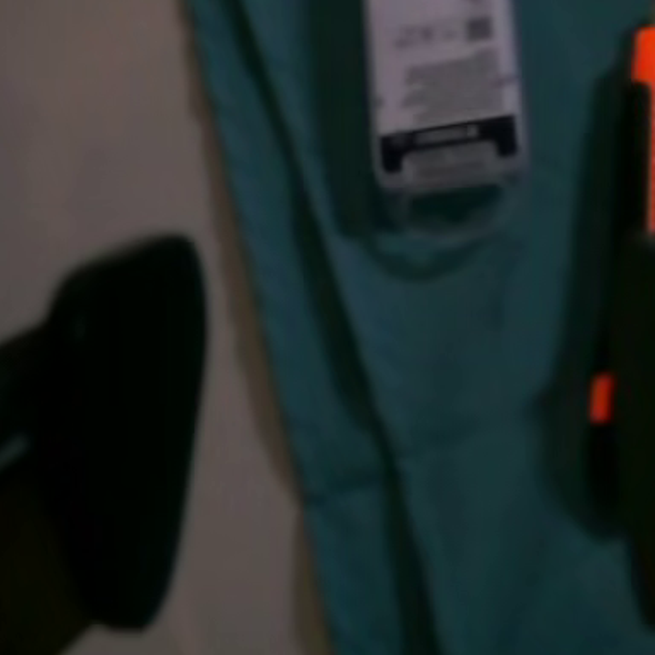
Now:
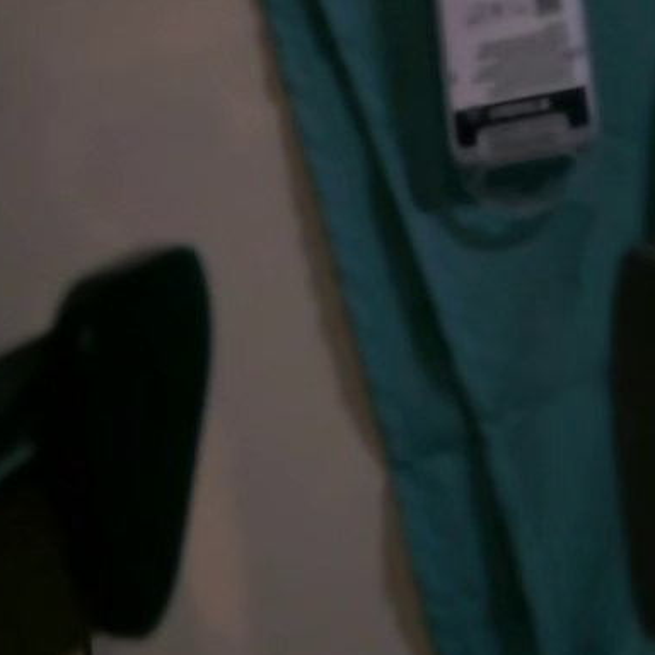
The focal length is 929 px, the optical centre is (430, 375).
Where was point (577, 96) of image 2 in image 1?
[506, 124]
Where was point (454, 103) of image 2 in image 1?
[380, 126]
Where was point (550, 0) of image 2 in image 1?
[481, 27]
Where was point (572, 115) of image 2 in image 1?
[500, 143]
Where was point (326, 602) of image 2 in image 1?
[232, 646]
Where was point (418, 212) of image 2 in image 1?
[341, 237]
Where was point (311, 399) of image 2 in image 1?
[223, 430]
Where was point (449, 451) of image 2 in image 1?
[365, 488]
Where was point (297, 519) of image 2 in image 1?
[204, 556]
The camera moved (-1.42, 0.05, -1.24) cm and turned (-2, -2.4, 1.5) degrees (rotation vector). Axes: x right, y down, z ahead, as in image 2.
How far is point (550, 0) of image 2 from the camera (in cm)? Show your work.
Match in image 1: (481, 27)
Lens distortion: small
Without the rotation = (481, 27) rotated by (2, 2.4, -1.5) degrees = (511, -13)
Parallax in x = 511 - 550 = -39 px
Pixels from centre = 511 - 430 = 81 px
Depth = (focal length * move right - pixels from centre * move ahead) / parallax = (929 * (-1.42) - 81 * (-1.24)) / (-39) = (-1319.18 - (-100.44)) / (-39) = -1218.74 / (-39) = 31.2 cm
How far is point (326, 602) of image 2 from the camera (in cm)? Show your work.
Match in image 1: (232, 646)
Lens distortion: small
Without the rotation = (232, 646) rotated by (2, 2.4, -1.5) degrees = (281, 614)
Parallax in x = 281 - 326 = -45 px
Pixels from centre = 281 - 430 = -149 px
Depth = (focal length * move right - pixels from centre * move ahead) / parallax = (929 * (-1.42) - (-149) * (-1.24)) / (-45) = (-1319.18 - 184.76) / (-45) = -1503.94 / (-45) = 33.4 cm
